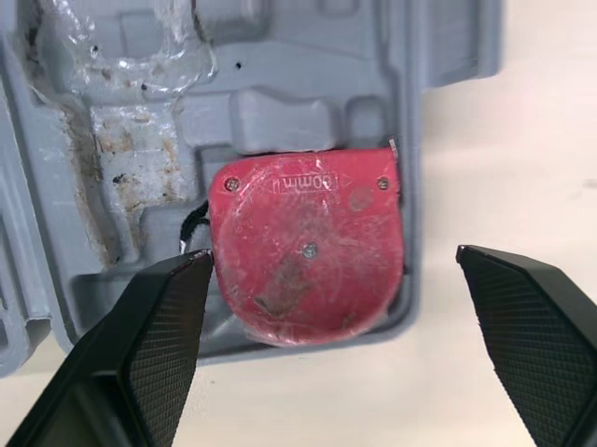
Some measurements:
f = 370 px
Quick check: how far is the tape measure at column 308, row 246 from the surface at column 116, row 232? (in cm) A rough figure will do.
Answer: Just about 6 cm.
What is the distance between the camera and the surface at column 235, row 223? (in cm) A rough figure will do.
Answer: The camera is 11 cm from the surface at column 235, row 223.
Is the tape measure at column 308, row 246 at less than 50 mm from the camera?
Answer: nope
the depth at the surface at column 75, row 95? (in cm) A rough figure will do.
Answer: Roughly 11 cm.
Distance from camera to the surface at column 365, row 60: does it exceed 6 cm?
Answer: yep
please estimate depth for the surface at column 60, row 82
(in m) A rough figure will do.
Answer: 0.11 m.
